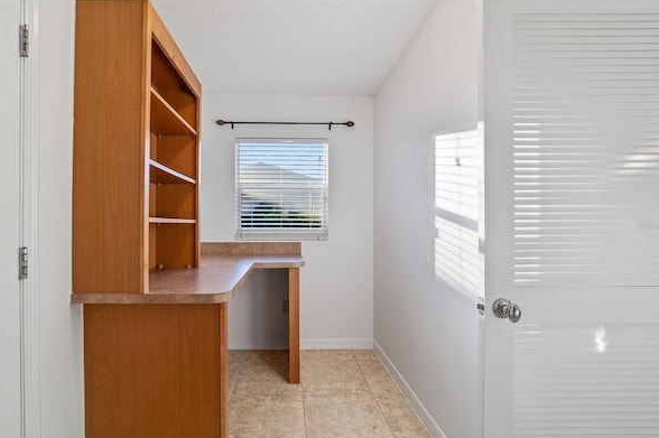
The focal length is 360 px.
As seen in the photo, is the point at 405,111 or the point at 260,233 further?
the point at 260,233

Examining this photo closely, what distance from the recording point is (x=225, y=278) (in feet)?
5.83

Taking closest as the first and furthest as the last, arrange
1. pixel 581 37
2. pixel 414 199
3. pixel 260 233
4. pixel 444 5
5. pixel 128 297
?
1. pixel 581 37
2. pixel 128 297
3. pixel 444 5
4. pixel 414 199
5. pixel 260 233

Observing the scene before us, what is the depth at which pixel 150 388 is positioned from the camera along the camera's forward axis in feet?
4.56

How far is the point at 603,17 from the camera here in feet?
3.55

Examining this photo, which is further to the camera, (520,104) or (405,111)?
(405,111)

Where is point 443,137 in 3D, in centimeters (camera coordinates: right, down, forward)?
(61, -44, 194)

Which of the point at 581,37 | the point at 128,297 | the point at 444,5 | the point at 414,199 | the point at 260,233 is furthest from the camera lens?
the point at 260,233

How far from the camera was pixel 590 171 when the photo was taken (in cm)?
109

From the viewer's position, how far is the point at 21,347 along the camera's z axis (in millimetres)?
1080

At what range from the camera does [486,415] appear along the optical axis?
1070 mm

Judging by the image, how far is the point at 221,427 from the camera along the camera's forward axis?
4.64ft

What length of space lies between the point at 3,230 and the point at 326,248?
2611mm

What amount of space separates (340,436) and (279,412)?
1.45ft

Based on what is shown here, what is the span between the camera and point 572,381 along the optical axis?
3.57ft

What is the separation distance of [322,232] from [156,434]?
2257 mm

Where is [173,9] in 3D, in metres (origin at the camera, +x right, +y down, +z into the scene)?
(-0.88, -1.17, 2.01)

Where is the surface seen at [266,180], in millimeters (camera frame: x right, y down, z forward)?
(-605, -361, 3403)

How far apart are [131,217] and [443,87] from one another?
1616 mm

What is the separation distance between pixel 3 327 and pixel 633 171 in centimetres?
191

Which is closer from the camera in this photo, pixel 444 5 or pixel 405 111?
pixel 444 5

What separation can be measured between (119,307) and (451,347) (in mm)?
1526

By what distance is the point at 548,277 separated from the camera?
1092mm
